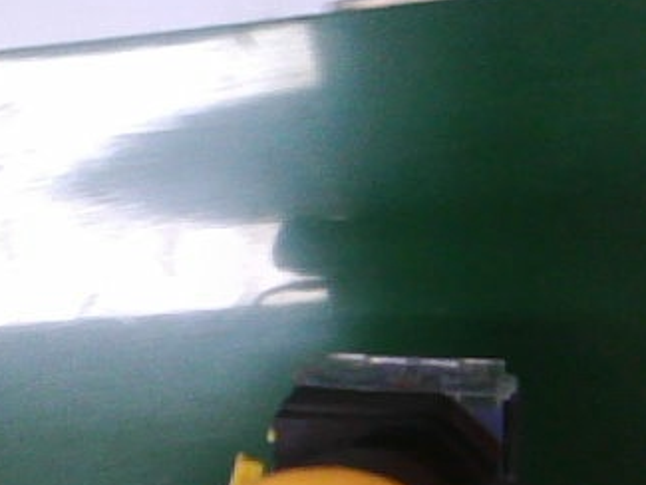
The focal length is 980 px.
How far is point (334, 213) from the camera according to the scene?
24.1cm

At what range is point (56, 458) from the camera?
0.243m

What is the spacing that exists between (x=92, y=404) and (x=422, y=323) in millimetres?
85

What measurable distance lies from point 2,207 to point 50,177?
0.014 metres

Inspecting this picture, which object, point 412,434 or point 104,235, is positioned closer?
point 412,434

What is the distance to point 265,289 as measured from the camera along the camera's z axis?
0.242 metres

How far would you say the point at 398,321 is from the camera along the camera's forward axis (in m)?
0.241

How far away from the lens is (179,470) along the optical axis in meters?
0.242

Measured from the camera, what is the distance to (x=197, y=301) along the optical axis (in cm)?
24.2

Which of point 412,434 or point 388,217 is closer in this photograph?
point 412,434

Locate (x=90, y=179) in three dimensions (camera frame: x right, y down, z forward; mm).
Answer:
(-57, -15, 243)

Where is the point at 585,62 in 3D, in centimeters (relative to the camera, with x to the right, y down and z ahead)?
(6.3, -4.3, 23.9)

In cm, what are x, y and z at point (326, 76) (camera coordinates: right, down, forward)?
(0.1, -4.0, 24.1)

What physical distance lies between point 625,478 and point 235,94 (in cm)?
13.4

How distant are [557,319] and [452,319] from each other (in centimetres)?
2.6

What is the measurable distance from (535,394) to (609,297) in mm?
30

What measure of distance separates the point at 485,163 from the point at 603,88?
33 mm

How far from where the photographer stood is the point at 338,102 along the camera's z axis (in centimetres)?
24.1

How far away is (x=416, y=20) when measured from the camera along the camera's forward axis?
0.788ft

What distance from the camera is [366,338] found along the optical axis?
24.1cm
